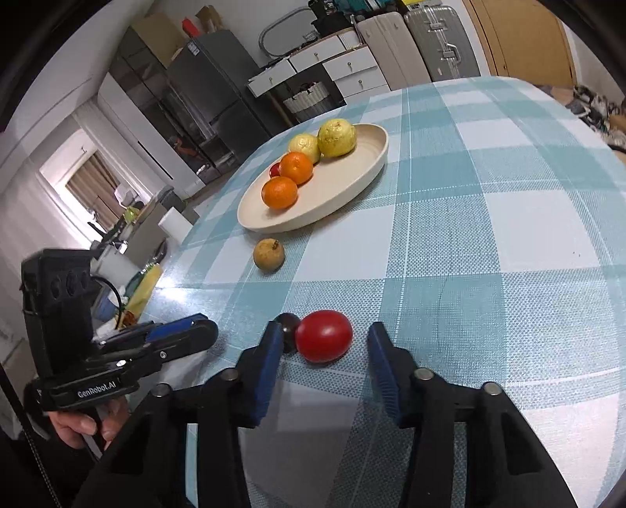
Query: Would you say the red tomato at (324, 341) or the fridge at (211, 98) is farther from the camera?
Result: The fridge.
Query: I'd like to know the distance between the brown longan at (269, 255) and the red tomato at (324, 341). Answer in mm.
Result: 100 mm.
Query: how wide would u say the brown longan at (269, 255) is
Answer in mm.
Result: 28 mm.
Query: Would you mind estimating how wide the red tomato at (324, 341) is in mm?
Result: 31 mm.
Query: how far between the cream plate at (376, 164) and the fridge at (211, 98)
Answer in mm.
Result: 2072 mm.
